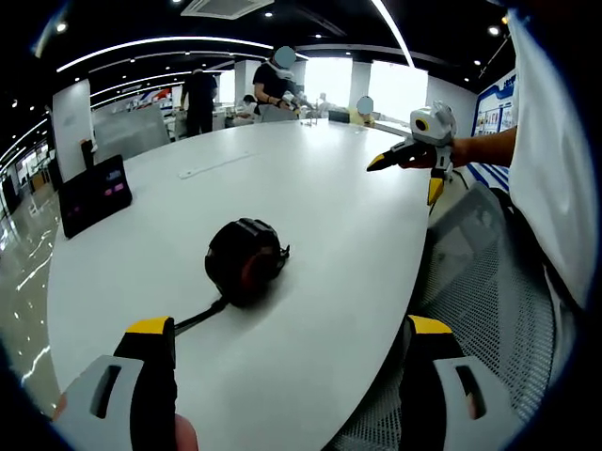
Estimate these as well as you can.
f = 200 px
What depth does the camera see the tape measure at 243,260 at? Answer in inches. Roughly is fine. Approx. 7 in.
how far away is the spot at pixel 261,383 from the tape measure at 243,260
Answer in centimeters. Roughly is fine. Approx. 12 cm.
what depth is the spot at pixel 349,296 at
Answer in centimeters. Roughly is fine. Approx. 23 cm.
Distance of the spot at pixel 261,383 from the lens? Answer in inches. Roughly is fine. Approx. 6 in.
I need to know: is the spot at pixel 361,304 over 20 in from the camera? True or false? False.
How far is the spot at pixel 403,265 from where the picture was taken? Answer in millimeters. Approx. 276 mm.
